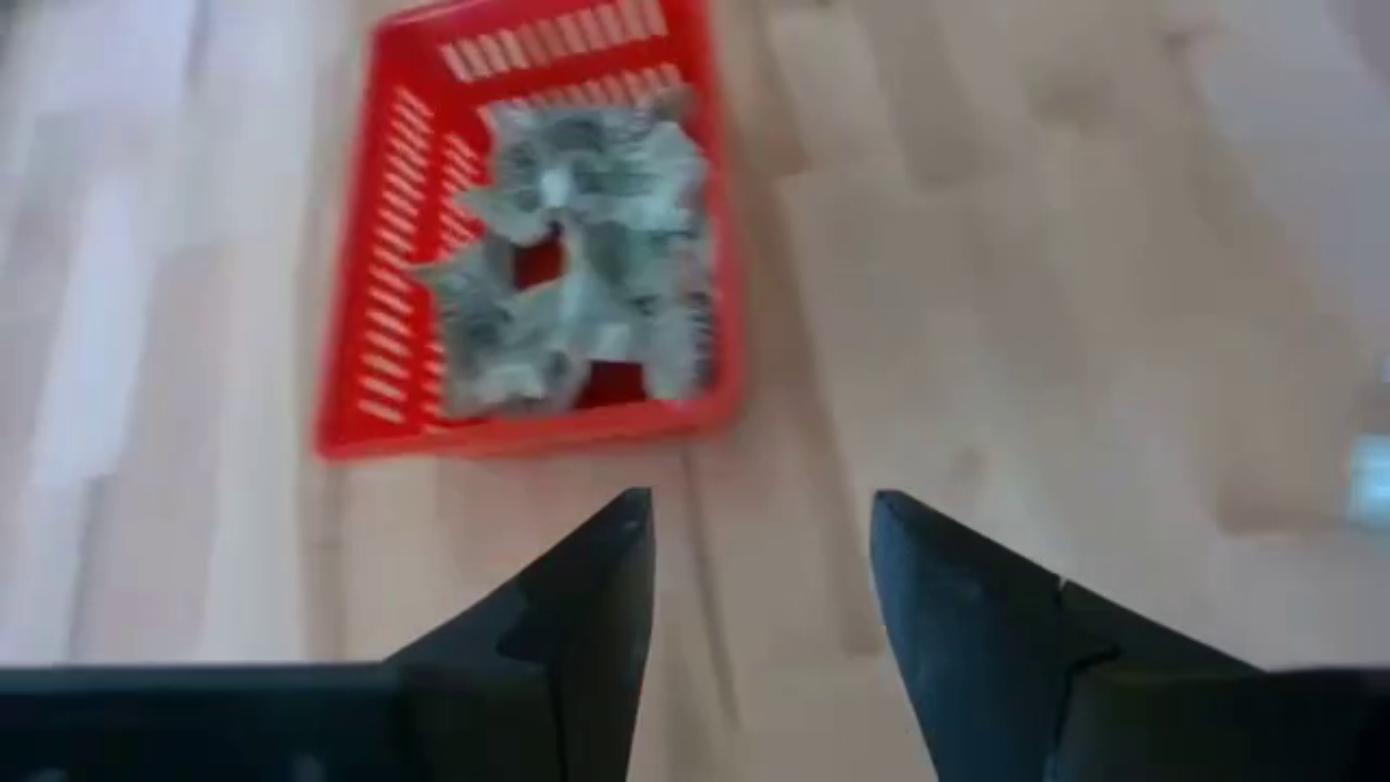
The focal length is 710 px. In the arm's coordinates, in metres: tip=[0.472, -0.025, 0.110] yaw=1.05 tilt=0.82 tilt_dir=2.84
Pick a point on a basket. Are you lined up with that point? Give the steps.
Basket: at (357, 346)
Where the gripper would land if lowered straight down: (818, 612)
Error right in the image ~ -0.118 m
Error up in the image ~ 0.067 m
Image right, in the arm's axes = (cos(yaw), sin(yaw)) = (cos(1.05), sin(1.05)) = (0.498, 0.867)
Image up, in the arm's axes = (-sin(yaw), cos(yaw)) = (-0.867, 0.498)
Move = error right * image right + error up * image up = -0.118 * (0.498, 0.867) + 0.067 * (-0.867, 0.498) = (-0.117, -0.069) m
Target = tip + move = (0.472, -0.025) + (-0.117, -0.069) = (0.355, -0.094) m
Length of the move = sqrt((-0.117)**2 + (-0.069)**2) = 0.136 m
Lined up (within 0.02 m)? 0.136 >= 0.02, so no
